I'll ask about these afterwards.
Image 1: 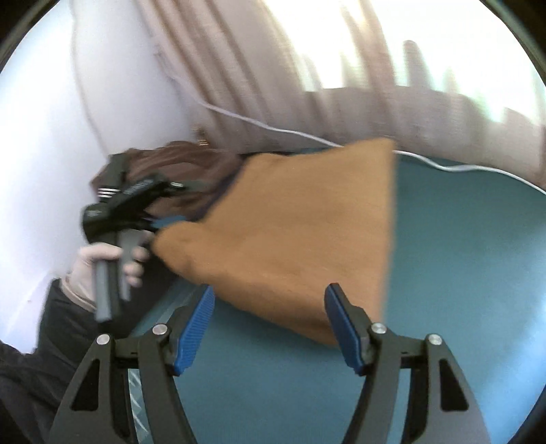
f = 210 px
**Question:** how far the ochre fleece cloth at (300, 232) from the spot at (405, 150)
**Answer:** About 371 mm

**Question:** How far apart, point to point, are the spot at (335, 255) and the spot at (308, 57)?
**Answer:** About 417 mm

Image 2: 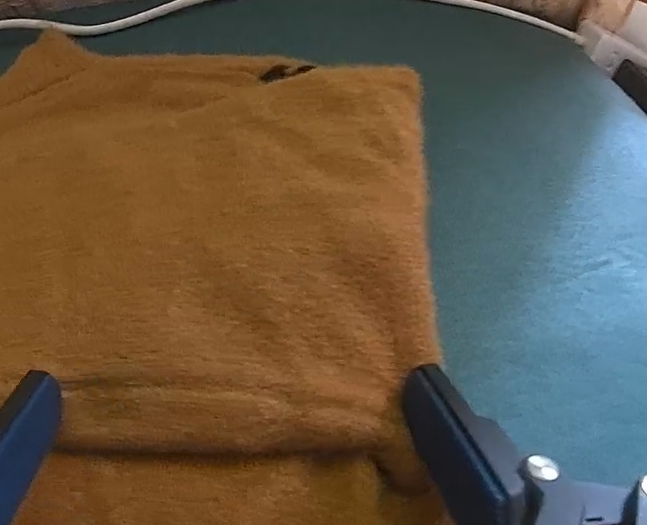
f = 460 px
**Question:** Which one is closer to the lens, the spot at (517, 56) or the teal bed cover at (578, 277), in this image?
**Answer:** The teal bed cover at (578, 277)

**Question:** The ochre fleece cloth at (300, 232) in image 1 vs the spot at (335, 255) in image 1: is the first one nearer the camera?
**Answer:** No

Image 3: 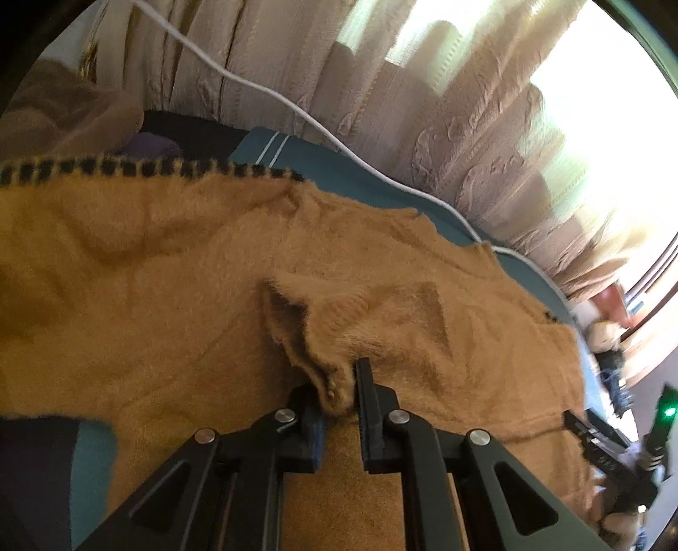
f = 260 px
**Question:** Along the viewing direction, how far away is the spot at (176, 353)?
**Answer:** About 97 mm

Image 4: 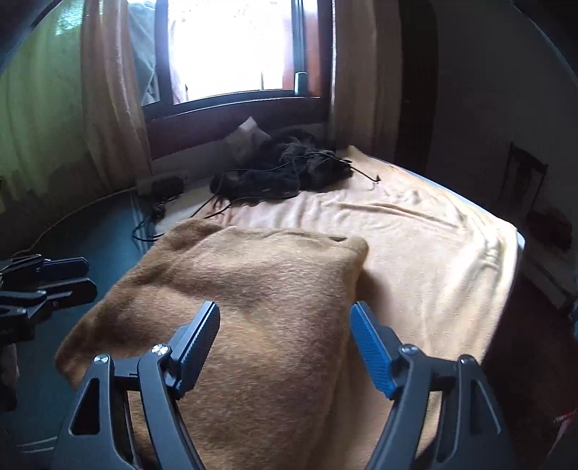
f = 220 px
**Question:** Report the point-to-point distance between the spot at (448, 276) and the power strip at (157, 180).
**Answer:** About 735 mm

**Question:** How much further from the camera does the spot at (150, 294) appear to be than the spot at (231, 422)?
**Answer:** About 80 mm

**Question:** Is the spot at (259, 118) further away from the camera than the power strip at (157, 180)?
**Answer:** Yes

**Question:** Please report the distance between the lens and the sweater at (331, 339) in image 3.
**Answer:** About 125 mm

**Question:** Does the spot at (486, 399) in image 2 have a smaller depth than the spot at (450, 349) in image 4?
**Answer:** Yes

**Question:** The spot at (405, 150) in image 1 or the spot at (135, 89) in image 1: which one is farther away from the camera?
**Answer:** The spot at (135, 89) in image 1

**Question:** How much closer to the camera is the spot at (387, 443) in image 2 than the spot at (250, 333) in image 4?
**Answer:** 69 mm

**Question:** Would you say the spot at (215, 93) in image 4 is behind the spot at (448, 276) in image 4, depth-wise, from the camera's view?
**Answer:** Yes

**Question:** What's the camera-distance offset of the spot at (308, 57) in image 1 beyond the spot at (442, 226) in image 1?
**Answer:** About 102 mm

